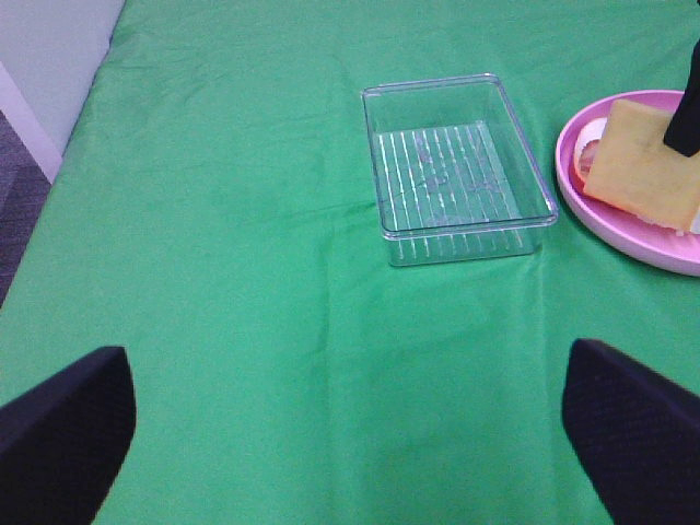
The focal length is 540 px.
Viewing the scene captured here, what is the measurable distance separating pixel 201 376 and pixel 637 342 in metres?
0.31

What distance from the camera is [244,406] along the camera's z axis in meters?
0.38

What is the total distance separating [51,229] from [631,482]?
51.0 centimetres

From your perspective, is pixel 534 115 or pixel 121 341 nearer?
pixel 121 341

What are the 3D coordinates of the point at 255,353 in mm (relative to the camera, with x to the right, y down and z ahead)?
(-69, 86, 401)

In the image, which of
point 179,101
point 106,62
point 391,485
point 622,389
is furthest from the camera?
point 106,62

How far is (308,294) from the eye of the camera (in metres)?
0.43

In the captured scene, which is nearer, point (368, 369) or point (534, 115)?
point (368, 369)

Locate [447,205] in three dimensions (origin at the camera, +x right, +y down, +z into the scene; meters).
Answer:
(0.089, -0.030, 0.480)

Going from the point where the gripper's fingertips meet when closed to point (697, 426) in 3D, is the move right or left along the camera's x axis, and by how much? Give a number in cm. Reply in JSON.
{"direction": "right", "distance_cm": 5.3}

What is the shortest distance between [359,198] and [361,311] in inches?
4.72

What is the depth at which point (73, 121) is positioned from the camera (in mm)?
589

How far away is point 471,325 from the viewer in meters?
0.40

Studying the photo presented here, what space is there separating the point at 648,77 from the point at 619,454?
0.58 metres

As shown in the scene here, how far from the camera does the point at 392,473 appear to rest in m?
0.34

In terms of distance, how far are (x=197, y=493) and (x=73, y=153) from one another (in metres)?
0.38

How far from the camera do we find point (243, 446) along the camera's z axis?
0.36 meters

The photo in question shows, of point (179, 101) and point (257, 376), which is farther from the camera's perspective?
point (179, 101)

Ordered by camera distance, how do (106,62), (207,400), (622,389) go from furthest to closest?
(106,62) > (207,400) > (622,389)

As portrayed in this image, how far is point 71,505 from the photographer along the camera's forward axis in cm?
9.6

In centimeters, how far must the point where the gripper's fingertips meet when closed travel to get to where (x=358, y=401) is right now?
26.5

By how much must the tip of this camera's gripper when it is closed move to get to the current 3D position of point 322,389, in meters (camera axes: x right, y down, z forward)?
(-0.018, 0.075, 0.259)

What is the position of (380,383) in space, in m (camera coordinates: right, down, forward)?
(0.023, 0.102, 0.380)

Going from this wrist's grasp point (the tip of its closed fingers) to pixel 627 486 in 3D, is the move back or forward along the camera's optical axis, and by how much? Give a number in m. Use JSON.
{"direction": "back", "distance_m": 0.022}

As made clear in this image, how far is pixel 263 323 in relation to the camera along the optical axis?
41.6 cm

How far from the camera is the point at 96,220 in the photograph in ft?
1.63

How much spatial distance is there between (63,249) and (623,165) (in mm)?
470
